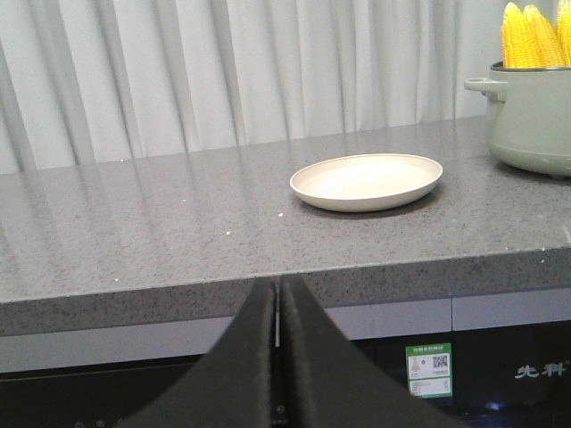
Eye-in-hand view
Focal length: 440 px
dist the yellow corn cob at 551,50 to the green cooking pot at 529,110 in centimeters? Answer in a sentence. The yellow corn cob at 551,50 and the green cooking pot at 529,110 are 15.3 cm apart.
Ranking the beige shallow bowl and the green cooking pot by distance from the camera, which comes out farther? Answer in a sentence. Of the beige shallow bowl and the green cooking pot, the one with the larger depth is the beige shallow bowl.
